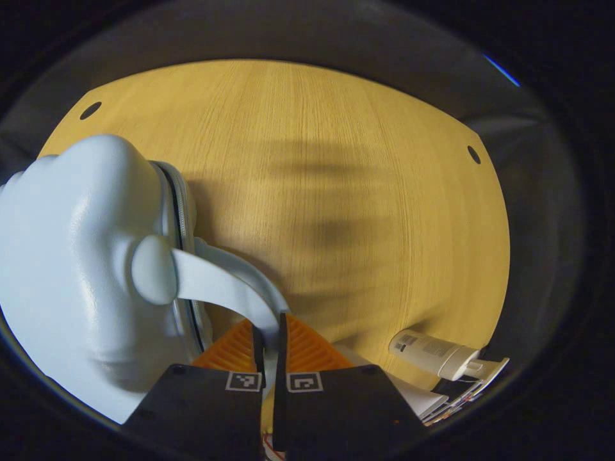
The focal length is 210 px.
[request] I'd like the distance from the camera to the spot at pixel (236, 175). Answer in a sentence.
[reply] From the viewpoint of this photo, the spot at pixel (236, 175) is 0.196 metres away.
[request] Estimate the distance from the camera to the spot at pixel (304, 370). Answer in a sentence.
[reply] The estimated depth of the spot at pixel (304, 370) from the camera is 0.074 metres.
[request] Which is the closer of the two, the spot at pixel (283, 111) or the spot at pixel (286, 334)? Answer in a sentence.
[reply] Out of the spot at pixel (283, 111) and the spot at pixel (286, 334), closest to the camera is the spot at pixel (286, 334).
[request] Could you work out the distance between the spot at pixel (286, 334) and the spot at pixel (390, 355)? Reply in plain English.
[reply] Straight-line distance, the spot at pixel (286, 334) to the spot at pixel (390, 355): 0.211 metres.
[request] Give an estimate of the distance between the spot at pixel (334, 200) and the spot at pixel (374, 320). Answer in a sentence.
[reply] The estimated distance from the spot at pixel (374, 320) to the spot at pixel (334, 200) is 0.164 metres.
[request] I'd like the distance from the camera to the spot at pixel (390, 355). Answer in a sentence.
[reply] The spot at pixel (390, 355) has a depth from the camera of 0.216 metres.
